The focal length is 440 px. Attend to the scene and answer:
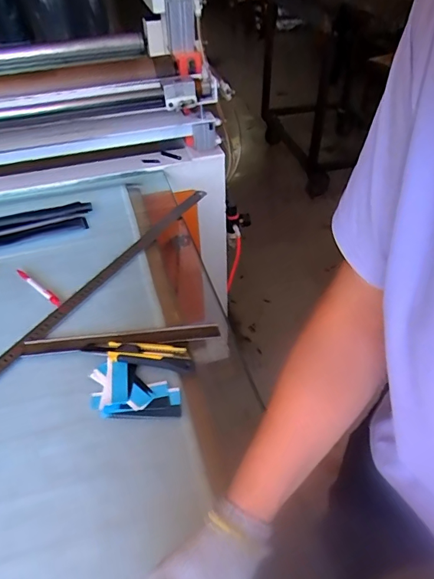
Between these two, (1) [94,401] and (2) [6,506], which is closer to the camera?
(2) [6,506]

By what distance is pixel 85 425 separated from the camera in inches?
22.29

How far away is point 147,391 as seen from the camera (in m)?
0.59

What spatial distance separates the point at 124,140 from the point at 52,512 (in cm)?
83.2

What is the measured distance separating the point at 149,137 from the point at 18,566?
90.7 cm

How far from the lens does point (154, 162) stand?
111.4cm

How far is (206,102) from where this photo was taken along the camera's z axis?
1051 mm

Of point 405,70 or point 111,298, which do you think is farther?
point 111,298

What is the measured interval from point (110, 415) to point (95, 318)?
0.20m

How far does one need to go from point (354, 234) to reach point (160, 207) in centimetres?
82.6

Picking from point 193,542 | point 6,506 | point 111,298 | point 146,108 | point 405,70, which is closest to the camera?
point 405,70

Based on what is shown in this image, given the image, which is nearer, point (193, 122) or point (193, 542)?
point (193, 542)

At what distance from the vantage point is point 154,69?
1.11 m

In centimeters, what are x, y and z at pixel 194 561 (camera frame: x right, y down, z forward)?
(-1.8, 21.4, 34.6)

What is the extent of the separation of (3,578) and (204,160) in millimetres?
962

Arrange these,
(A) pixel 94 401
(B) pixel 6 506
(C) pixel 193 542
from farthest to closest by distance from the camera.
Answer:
(A) pixel 94 401, (B) pixel 6 506, (C) pixel 193 542

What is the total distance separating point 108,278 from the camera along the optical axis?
30.65 inches

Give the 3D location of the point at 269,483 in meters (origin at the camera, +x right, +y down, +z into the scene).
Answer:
(0.044, 0.164, 0.372)

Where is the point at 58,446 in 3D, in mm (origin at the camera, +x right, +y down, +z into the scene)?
(-198, 196, 547)

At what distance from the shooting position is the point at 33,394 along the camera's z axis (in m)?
0.61

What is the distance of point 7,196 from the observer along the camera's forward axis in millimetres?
1000

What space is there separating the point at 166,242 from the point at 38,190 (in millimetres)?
352

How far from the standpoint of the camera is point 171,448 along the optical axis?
0.53 metres
